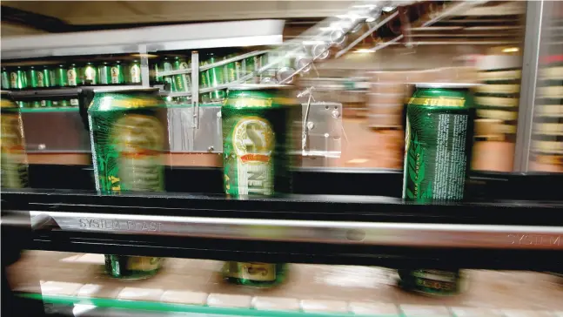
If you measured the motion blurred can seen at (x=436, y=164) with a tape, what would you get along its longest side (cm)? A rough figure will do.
roughly 16 cm
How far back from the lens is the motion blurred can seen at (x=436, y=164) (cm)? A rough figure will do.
roughly 34 cm
